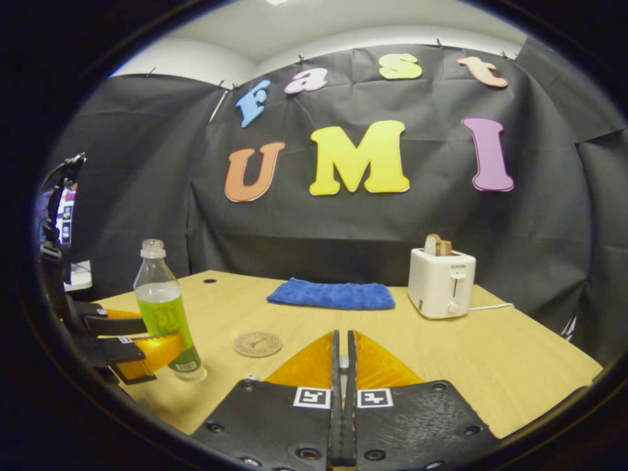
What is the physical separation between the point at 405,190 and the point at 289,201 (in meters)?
0.435

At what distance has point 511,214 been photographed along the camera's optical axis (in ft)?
1.434

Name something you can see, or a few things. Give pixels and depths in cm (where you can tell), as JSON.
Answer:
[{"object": "round coaster", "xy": [258, 344], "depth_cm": 33.0}, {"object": "bottle", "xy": [163, 307]}, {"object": "white toaster", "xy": [441, 282], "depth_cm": 37.8}, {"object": "lid", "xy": [344, 362], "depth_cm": 9.6}, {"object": "folded blue cloth", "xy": [332, 294], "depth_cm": 57.6}]

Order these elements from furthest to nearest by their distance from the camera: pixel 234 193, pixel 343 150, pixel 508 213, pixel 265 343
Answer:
pixel 234 193 → pixel 343 150 → pixel 508 213 → pixel 265 343

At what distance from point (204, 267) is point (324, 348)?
1.095 m

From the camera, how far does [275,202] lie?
0.834 meters

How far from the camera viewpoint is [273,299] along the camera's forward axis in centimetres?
56.3

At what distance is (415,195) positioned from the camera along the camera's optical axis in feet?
1.988

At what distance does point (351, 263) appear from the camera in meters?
0.704

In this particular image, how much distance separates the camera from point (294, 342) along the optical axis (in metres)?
0.350

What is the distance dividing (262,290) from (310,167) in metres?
0.549

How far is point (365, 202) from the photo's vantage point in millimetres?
688

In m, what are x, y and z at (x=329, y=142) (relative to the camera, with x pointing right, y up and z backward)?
(0.047, 0.419, -0.752)

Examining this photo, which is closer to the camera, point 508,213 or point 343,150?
point 508,213

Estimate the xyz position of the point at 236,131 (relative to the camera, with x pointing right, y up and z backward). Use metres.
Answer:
(-0.468, 0.665, -0.994)

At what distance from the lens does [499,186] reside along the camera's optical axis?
0.437 m

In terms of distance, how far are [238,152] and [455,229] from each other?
105.3 cm

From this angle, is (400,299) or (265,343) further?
(400,299)
